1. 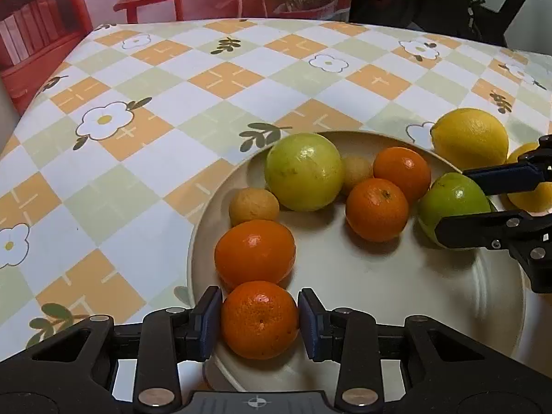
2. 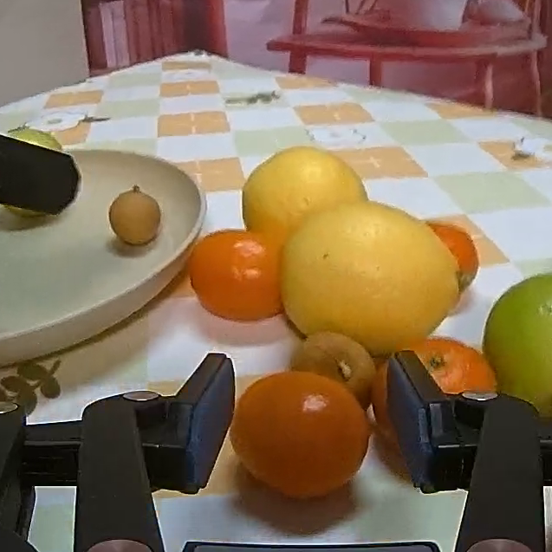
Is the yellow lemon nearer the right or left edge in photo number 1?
right

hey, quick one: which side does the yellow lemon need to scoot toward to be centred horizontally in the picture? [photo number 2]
left

